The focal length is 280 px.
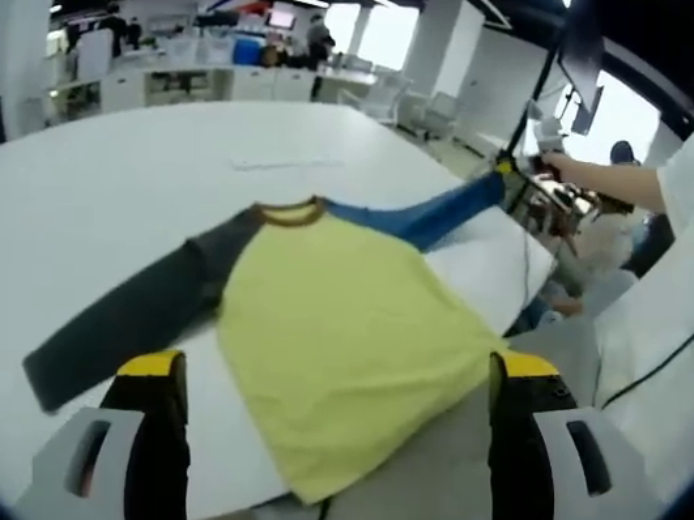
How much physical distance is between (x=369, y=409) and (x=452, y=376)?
127 millimetres

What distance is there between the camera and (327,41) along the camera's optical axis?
309.8cm

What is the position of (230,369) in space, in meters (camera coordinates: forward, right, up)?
(0.262, -0.122, -0.119)

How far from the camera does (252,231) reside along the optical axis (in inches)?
16.58

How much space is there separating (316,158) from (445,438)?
66.6cm

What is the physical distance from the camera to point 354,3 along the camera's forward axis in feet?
14.17

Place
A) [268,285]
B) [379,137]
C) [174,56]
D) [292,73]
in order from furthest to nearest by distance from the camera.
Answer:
[292,73]
[174,56]
[379,137]
[268,285]

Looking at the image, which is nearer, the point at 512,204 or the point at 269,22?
the point at 512,204

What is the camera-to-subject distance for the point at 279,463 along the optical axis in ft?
0.67

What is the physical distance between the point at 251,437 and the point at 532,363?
247 mm

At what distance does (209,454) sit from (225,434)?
0.03 m

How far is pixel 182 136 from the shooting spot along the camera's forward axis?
611 millimetres

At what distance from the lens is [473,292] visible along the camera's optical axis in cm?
46.5

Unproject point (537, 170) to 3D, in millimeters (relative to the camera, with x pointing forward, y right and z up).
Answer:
(457, 402, 177)

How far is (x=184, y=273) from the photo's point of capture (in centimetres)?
32.6

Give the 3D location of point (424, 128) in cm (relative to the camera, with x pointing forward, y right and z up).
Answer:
(335.5, 106.2, 175.4)

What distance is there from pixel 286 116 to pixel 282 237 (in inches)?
27.11

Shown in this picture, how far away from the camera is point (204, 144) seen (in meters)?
0.60

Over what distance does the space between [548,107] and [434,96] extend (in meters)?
2.06

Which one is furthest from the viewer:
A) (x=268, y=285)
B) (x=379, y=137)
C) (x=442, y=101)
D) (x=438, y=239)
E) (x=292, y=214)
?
(x=442, y=101)

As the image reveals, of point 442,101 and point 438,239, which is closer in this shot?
point 438,239

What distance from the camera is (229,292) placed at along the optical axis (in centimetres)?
33.0
